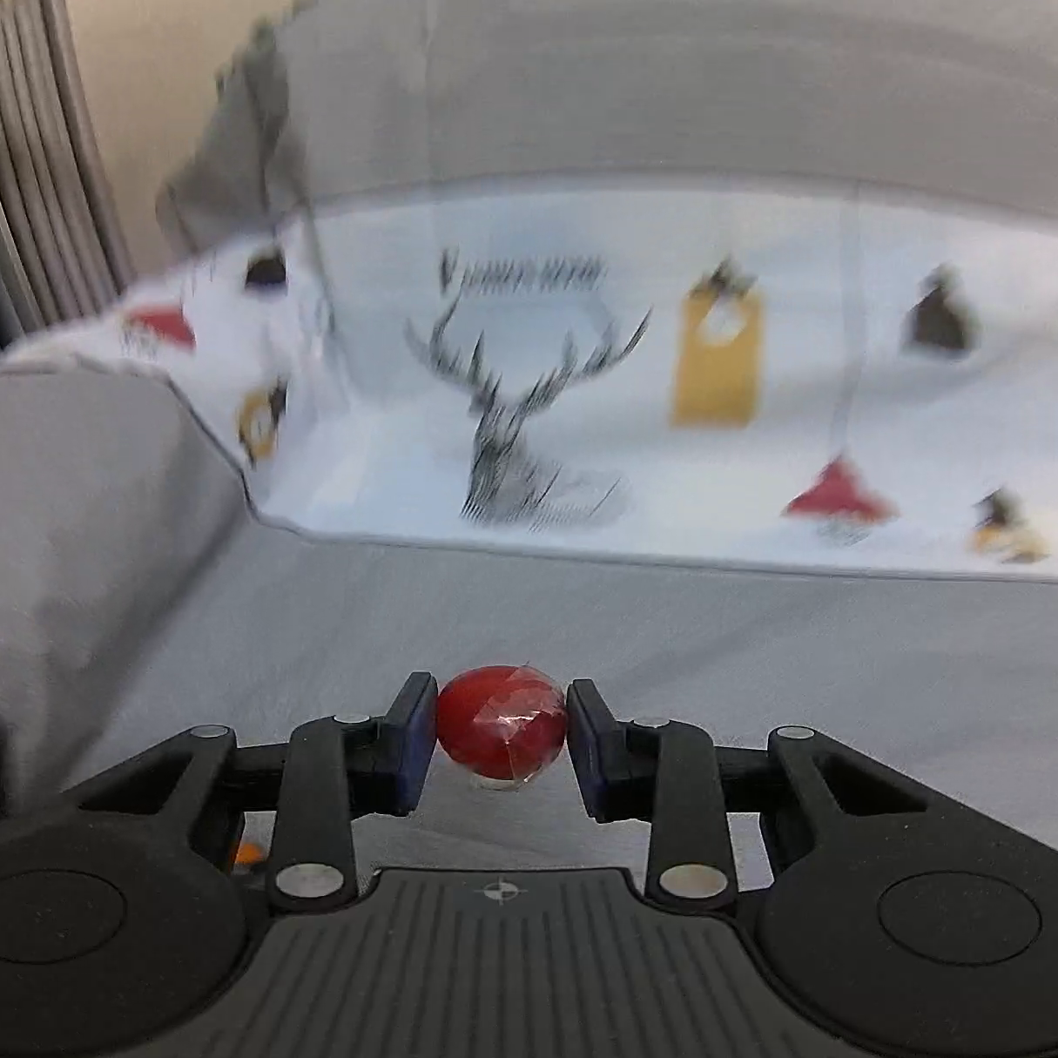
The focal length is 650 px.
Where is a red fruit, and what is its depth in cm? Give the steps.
Pixel: (501, 719)
Endpoints: (501, 665), (501, 779)
Size in pixels = 779 - 665 = 114 px
Actual size ≈ 2.5 cm
Distance = focal length * actual size / size in pixels = 650 * 2.5 / 114 = 14.3 cm
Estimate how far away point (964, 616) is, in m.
0.34
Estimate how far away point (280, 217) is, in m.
0.52
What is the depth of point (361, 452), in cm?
54.5
